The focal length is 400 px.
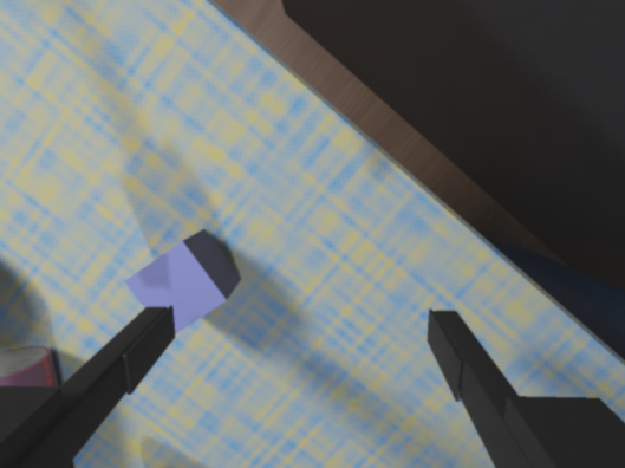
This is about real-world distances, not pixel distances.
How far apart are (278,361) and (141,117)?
0.124 meters

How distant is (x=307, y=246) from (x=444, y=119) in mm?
562

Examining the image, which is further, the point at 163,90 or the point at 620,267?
the point at 620,267

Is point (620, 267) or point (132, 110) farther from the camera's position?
point (620, 267)

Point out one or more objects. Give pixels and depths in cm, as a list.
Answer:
- cube (187,279): 15.1 cm

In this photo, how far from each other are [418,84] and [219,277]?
1.778 feet

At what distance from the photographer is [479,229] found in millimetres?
894

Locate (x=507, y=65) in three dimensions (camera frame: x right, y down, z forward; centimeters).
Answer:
(18.7, -16.1, 37.4)

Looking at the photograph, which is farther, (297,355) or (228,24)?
(297,355)

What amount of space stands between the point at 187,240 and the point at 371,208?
7.8cm

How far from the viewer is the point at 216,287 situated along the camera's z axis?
15.1 cm

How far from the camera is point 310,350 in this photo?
18.5 cm

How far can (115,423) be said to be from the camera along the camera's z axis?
0.194m

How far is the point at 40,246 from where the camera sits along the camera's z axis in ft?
0.588

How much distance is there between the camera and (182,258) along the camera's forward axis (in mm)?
149

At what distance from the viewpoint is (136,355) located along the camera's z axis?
0.377 ft

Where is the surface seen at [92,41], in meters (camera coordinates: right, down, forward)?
(-0.091, -0.079, 0.163)

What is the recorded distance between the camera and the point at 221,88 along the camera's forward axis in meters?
0.165
